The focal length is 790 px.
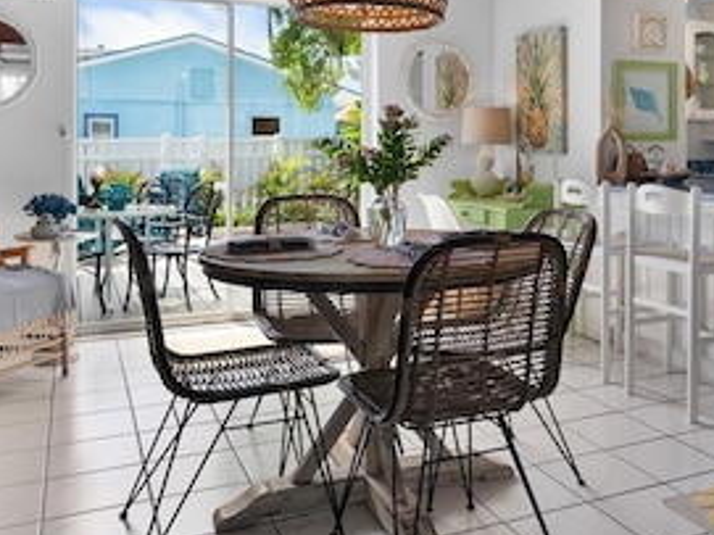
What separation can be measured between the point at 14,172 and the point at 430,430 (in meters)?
3.66

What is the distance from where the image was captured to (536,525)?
2377mm

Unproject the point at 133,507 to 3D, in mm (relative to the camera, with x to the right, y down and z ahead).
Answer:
(-683, 742, 2671)

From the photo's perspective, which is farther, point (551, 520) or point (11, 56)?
point (11, 56)

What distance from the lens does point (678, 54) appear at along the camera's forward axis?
454cm

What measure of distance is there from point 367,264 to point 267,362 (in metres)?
0.48

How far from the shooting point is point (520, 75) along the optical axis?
17.1ft

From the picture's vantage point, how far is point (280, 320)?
2.93m

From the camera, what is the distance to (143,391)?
3.92m

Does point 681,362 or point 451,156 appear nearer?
point 681,362

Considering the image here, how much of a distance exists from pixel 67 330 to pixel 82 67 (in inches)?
76.9

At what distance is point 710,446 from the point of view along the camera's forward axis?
288 cm

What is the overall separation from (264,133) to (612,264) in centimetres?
289

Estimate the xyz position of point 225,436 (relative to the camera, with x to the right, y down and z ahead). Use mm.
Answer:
(-498, 654, 3286)

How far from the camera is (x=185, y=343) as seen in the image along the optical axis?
474cm

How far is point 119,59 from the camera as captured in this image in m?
5.40

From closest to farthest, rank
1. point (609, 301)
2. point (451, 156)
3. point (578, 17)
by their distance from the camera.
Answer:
point (609, 301)
point (578, 17)
point (451, 156)

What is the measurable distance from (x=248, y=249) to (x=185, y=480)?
34.8 inches

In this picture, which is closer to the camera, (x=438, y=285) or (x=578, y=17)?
(x=438, y=285)

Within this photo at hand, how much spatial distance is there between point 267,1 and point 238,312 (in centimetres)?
209

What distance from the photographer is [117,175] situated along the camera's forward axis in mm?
5749

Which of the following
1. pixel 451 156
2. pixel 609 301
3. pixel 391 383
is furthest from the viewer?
pixel 451 156

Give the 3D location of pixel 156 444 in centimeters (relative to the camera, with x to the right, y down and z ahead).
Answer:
(-72, 65, 314)
